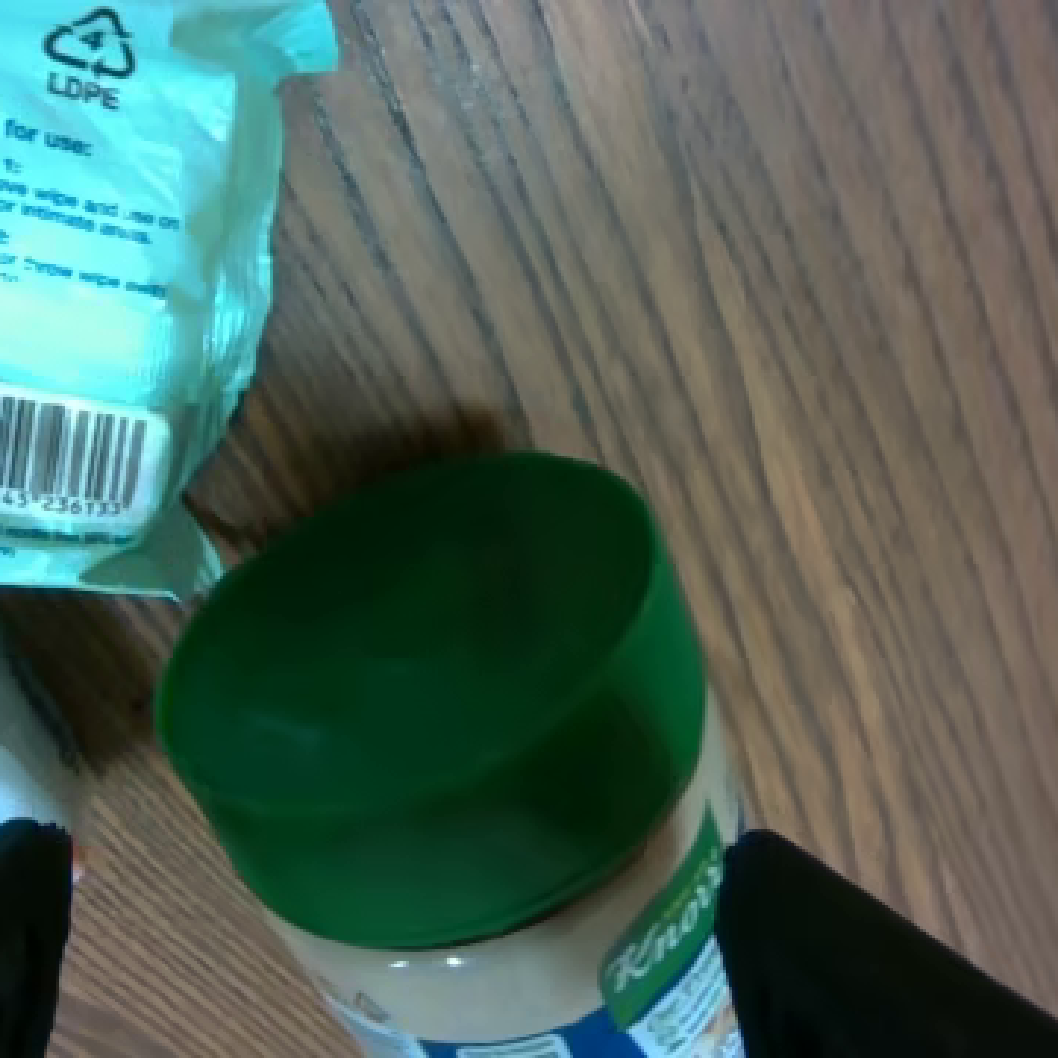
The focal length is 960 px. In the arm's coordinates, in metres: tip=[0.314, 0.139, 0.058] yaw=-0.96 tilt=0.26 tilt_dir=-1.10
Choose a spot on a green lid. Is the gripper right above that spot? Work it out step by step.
Green lid: pixel (430, 703)
Where the gripper would land: (386, 841)
Error right in the picture: about 0.007 m
Error up in the picture: about 0.008 m
Picture right, in the arm's axes = (cos(yaw), sin(yaw)) = (cos(-0.96), sin(-0.96)) = (0.574, -0.819)
Picture up, in the arm's axes = (-sin(yaw), cos(yaw)) = (0.819, 0.574)
Move = error right * picture right + error up * picture up = 0.007 * (0.574, -0.819) + 0.008 * (0.819, 0.574) = (0.011, -0.001) m
New position = tip + move = (0.314, 0.139) + (0.011, -0.001) = (0.325, 0.138) m
Length of the move = sqrt(0.011^2 + (-0.001)^2) = 0.011 m
Lined up (within 0.02 m)? 0.011 < 0.02, so yes
